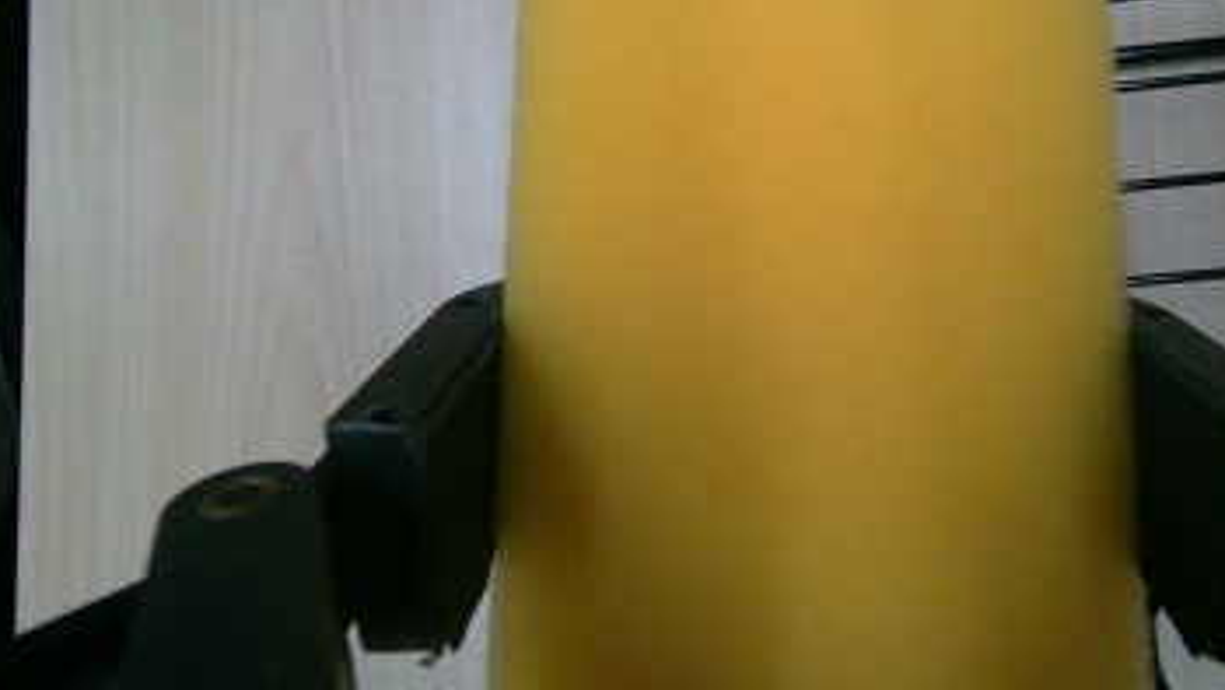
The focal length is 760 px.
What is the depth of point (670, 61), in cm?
8.1
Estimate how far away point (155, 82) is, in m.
0.19
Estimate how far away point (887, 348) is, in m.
0.08
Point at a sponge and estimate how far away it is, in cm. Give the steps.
Position in the image: (820, 285)
Edges: (509, 285), (1121, 285)
Span in the image = 1121 - 509 = 612 px
Physical span ~ 6.6 cm
Distance from the camera = focal length * physical span / span in the image = 760 * 6.6 / 612 = 8.2 cm
